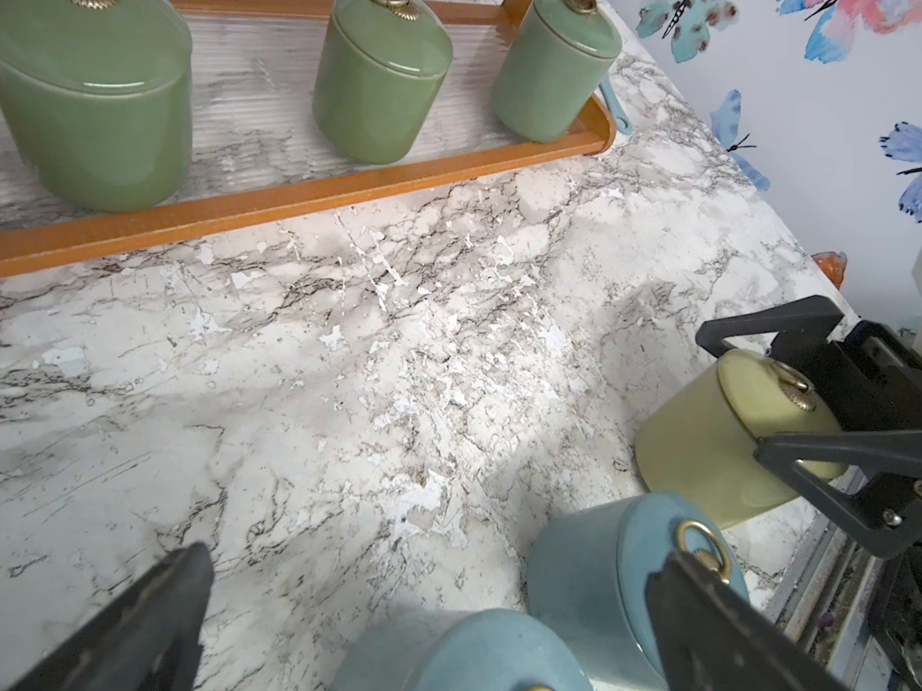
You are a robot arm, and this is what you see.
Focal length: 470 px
You're trying to reach the green canister near x=565, y=50. Move left or right? Return JSON.
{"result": "right"}
What's the end-effector-frame vertical offset between the gripper's line and the blue canister near x=449, y=661? [inches] No need to be exact. Return JSON. Positive means down.
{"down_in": 3}
